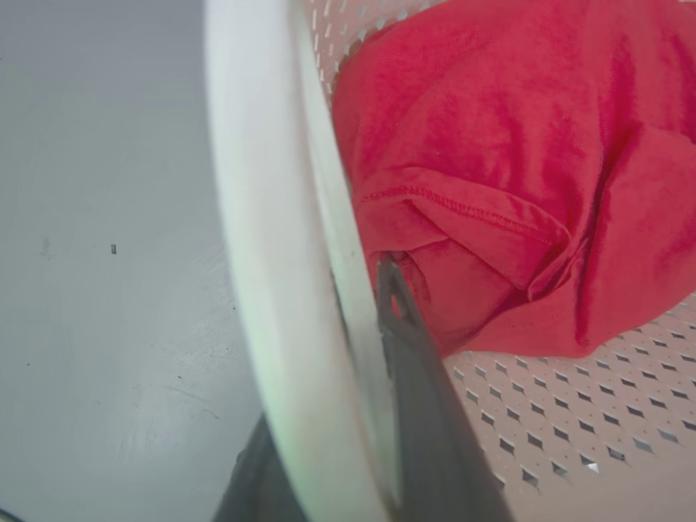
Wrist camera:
The camera's distance to the point at (196, 295) comes out to 0.426 meters.
The camera's distance to the point at (465, 106) comes out to 0.196 meters.
The camera's distance to the point at (608, 267) comes out to 0.201 meters.
The camera's distance to the point at (664, 280) comes out to 0.201 meters.
The camera's distance to the point at (195, 170) comes out to 0.420 meters.
The camera's distance to the point at (473, 120) comes out to 0.197 meters.
The depth at the point at (161, 280) is 0.424 meters.
In the real scene, the point at (465, 106) and the point at (664, 280) are separated by 0.164 meters, point to point.
